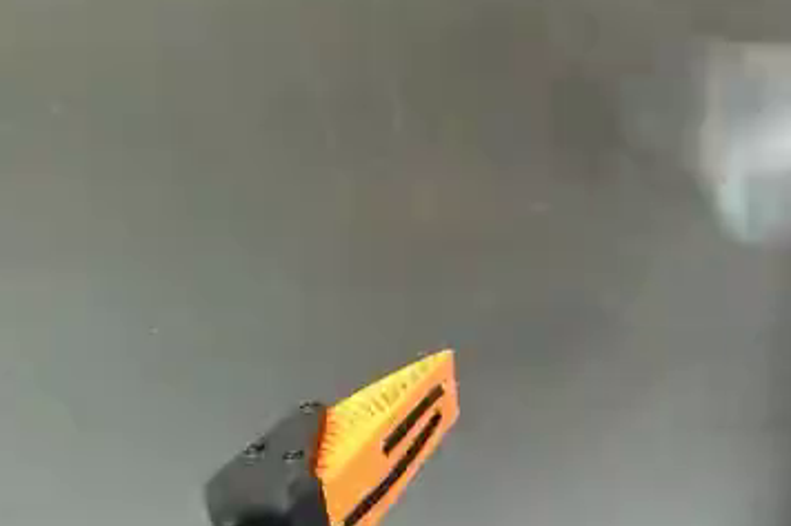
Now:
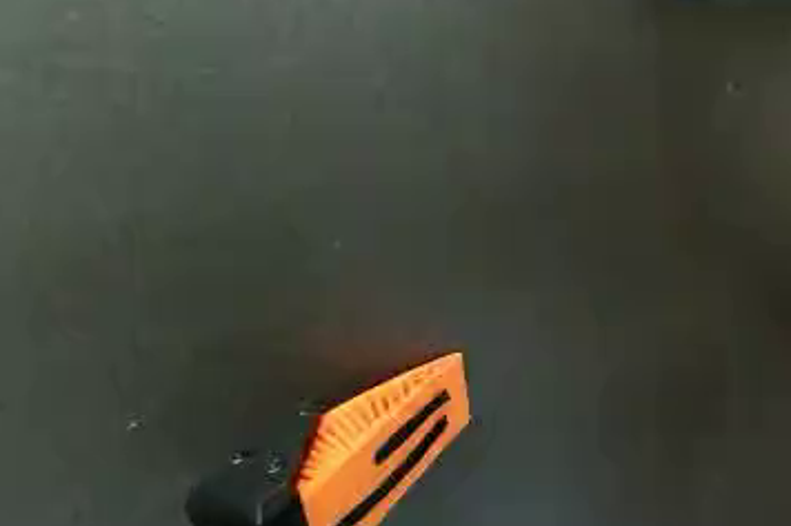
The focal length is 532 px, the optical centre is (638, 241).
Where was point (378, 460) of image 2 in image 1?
on the gripper
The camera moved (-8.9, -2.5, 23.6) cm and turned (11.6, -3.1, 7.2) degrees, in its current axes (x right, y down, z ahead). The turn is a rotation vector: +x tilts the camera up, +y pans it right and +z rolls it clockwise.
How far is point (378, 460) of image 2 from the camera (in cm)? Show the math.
In image 1: it moves with the camera, so can't triangulate
Depth by eye ≈ 14.0 cm
